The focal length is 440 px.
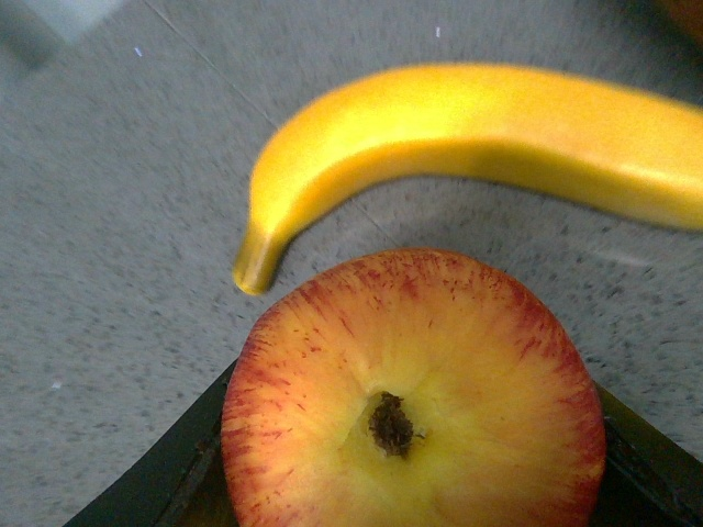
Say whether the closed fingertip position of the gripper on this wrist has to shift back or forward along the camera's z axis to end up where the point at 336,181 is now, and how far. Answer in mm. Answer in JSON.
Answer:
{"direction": "forward", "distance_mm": 67}

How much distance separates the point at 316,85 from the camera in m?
0.216

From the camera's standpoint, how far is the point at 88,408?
0.186 metres

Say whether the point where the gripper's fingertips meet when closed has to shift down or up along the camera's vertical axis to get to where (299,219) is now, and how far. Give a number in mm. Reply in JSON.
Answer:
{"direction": "up", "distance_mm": 41}

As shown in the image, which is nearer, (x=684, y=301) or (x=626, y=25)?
(x=684, y=301)

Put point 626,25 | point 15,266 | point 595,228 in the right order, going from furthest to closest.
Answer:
point 15,266 → point 626,25 → point 595,228

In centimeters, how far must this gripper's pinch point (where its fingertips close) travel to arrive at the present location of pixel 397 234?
8.7

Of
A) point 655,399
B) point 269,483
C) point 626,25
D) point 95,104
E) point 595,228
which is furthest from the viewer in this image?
point 95,104

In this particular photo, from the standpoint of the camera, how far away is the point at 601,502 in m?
0.070

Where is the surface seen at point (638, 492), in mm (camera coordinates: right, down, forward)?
(42, 32, 63)

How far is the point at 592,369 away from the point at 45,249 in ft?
0.835

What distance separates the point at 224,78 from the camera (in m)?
0.234

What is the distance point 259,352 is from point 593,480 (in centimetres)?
5.2

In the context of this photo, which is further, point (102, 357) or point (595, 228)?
point (102, 357)

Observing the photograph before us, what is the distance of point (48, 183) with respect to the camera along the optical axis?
239 millimetres

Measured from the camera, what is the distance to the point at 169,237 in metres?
0.207

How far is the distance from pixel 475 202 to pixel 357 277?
11.9 cm

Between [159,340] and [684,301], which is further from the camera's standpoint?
[159,340]

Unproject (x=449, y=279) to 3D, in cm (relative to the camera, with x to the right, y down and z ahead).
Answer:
(1.5, 0.1, 6.9)

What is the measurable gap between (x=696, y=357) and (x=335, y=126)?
0.146 m

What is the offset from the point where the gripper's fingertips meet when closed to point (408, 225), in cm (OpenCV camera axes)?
(1.4, -4.0, 7.8)

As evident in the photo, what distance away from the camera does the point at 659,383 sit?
0.140 meters

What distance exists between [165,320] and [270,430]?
0.485 feet

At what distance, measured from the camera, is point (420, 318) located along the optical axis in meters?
0.066

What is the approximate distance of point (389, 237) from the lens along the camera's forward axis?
0.180 metres

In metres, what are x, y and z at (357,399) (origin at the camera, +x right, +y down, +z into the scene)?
(0.001, 0.019, 0.063)

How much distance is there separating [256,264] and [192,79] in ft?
0.430
